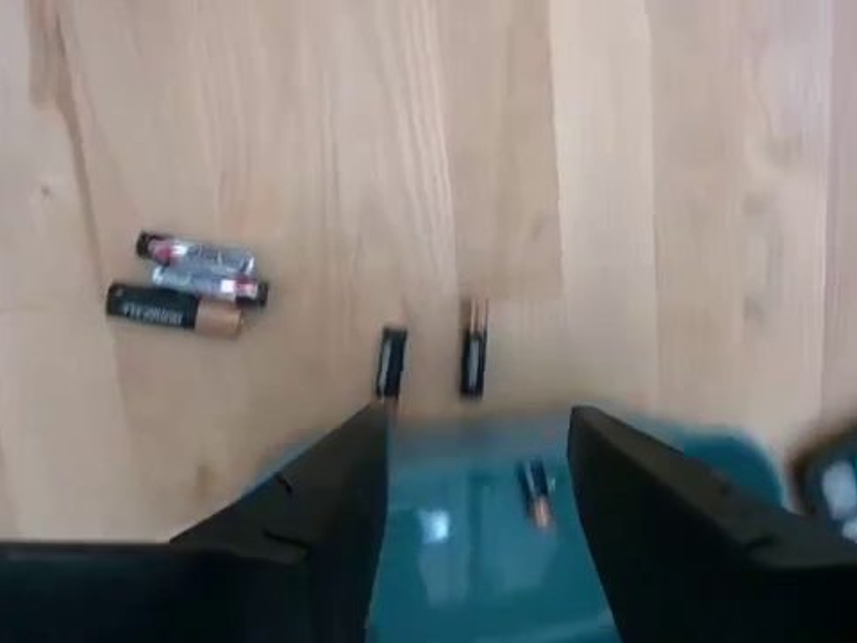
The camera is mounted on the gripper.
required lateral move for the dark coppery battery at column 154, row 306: left
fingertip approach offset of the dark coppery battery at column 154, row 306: 0.109 meters
